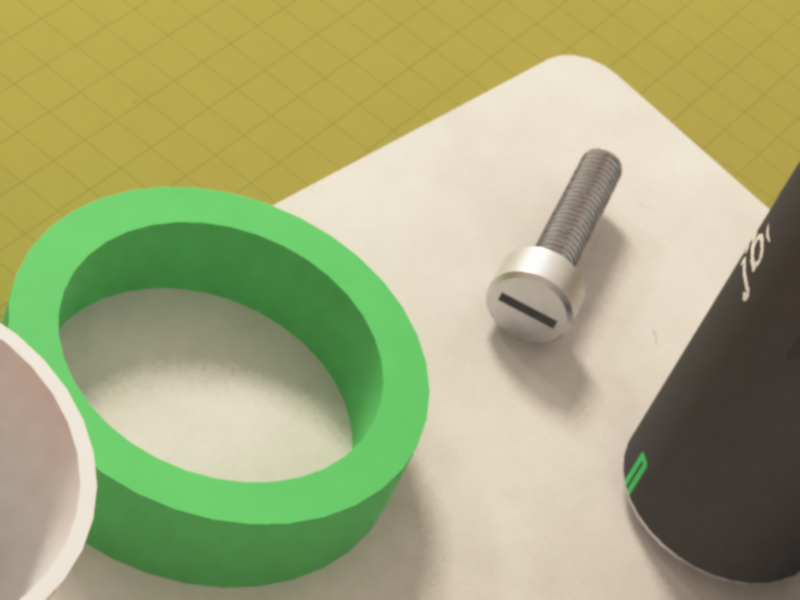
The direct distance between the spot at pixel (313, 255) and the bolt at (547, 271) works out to 2.4 inches.
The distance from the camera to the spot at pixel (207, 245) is 24.3 inches.
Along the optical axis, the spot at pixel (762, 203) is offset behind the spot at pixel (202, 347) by 4.0 inches.
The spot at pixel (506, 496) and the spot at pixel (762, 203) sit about 5.7 inches from each other.
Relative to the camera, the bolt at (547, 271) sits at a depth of 25.2 inches.
